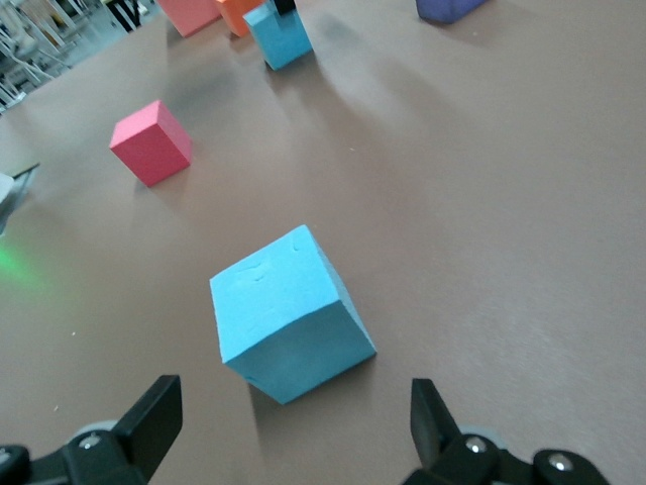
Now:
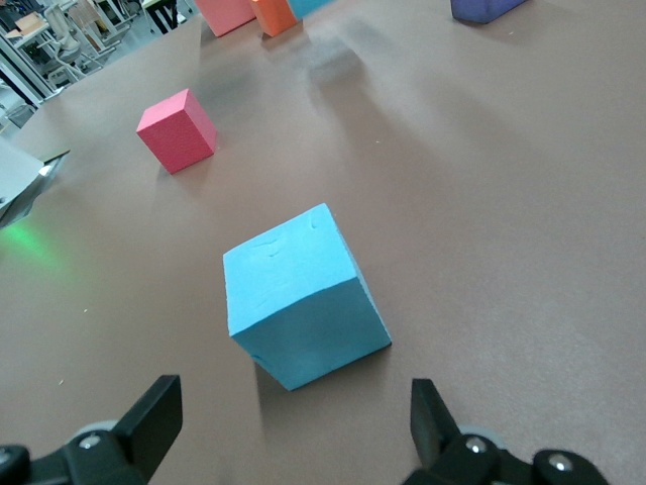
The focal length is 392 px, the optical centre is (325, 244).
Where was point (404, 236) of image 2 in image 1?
[382, 246]
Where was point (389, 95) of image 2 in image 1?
[360, 100]
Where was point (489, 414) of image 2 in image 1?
[468, 417]
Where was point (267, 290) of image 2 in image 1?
[256, 315]
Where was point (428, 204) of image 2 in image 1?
[404, 213]
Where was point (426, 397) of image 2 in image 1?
on the gripper
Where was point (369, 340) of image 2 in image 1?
[355, 352]
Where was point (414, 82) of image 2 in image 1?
[384, 85]
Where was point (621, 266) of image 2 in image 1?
[582, 269]
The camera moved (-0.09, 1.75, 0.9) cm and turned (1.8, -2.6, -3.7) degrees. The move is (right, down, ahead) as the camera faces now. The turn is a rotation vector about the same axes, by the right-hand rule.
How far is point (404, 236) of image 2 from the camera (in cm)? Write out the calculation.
Same point in image 1: (382, 246)
Lens distortion: small
Without the rotation = (382, 246) rotated by (-1.8, 2.6, 3.7) degrees = (400, 263)
Shift in y = 263 - 236 = 27 px
Pixels from centre = 263 - 244 = 19 px
Depth = (focal length * move down - pixels from centre * move ahead) / shift = (392 * 1.75 - 19 * 0.9) / 27 = (686 - 17.1) / 27 = 668.9 / 27 = 24.8 cm
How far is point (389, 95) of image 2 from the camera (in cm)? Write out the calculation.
Same point in image 1: (360, 100)
Lens distortion: small
Without the rotation = (360, 100) rotated by (-1.8, 2.6, 3.7) degrees = (386, 116)
Shift in y = 116 - 95 = 21 px
Pixels from centre = 116 - 244 = -128 px
Depth = (focal length * move down - pixels from centre * move ahead) / shift = (392 * 1.75 - (-128) * 0.9) / 21 = (686 - (-115.2)) / 21 = 801.2 / 21 = 38.2 cm
